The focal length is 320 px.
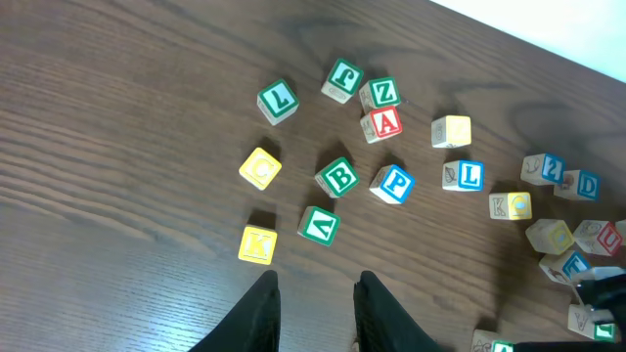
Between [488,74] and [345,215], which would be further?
[488,74]

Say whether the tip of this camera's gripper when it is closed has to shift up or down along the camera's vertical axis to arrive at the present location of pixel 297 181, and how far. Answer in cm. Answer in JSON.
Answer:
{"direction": "up", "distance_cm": 2.8}

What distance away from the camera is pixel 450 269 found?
36.1 cm

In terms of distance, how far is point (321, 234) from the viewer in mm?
303

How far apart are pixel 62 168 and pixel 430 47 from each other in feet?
1.346

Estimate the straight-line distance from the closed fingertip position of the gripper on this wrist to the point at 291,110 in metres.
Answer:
0.237

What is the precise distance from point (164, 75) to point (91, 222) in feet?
0.511

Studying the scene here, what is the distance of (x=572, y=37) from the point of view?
0.389m

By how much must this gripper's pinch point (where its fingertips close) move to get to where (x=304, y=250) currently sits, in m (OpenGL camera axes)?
(-0.011, -0.043, -0.234)

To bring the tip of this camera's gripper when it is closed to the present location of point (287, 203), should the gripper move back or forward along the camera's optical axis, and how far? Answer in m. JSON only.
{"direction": "forward", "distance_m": 0.234}

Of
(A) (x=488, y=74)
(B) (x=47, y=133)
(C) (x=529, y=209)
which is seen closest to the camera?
(B) (x=47, y=133)

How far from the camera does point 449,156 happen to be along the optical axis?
373 mm

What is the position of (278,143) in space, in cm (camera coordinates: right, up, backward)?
(-3.9, 3.5, -33.2)

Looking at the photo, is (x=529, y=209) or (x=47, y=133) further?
(x=529, y=209)

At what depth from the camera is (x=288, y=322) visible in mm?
319

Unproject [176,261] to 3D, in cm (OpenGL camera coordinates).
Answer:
(-13.3, -8.2, -30.3)

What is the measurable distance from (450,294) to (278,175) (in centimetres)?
23.6

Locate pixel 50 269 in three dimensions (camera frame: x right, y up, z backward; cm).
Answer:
(-23.7, -8.3, -28.1)

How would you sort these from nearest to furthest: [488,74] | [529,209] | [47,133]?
[47,133], [529,209], [488,74]

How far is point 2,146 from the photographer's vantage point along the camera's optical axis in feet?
0.923

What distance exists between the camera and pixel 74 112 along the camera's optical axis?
0.969ft

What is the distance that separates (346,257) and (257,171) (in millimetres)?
132

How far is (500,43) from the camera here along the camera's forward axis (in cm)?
40.2

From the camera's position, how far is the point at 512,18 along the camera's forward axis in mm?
382

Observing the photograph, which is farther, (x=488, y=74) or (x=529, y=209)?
(x=488, y=74)

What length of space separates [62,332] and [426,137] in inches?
16.09

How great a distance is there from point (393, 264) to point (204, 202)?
0.688 ft
